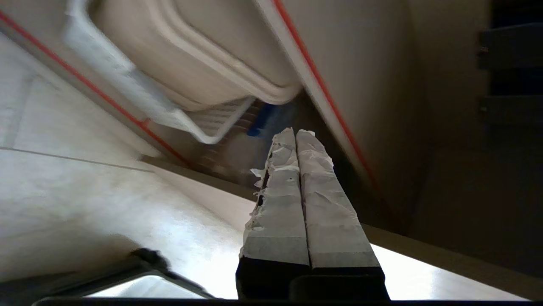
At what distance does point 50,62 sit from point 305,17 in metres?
0.416

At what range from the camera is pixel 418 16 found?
428 mm

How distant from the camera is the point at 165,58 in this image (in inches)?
13.85

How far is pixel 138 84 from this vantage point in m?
0.384

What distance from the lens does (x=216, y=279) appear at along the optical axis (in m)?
0.868

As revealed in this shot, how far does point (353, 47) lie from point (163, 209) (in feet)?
1.971

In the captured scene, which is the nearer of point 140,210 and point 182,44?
point 182,44

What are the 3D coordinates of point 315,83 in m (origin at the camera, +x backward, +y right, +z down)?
(-0.283, 0.047, -0.076)

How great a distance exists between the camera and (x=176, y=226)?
74.2 cm

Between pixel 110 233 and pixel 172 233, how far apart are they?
155 mm

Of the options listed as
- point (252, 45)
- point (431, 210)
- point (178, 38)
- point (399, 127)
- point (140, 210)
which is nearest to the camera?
point (178, 38)

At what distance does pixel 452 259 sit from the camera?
0.197 meters

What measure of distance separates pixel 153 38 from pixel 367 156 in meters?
0.314

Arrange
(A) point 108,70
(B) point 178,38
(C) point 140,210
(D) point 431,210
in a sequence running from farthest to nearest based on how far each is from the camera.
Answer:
(C) point 140,210
(D) point 431,210
(A) point 108,70
(B) point 178,38

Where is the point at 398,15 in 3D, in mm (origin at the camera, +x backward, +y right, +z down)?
(-396, 188, -207)

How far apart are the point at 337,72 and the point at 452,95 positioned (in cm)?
34.7

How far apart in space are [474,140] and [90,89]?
0.760 meters

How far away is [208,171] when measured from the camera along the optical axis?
60.7 cm

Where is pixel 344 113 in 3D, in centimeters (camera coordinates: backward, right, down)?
(-33.1, 9.0, -5.2)

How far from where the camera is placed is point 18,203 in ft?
1.646

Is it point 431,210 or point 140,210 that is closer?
point 431,210

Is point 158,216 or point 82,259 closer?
point 82,259

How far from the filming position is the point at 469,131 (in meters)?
0.566
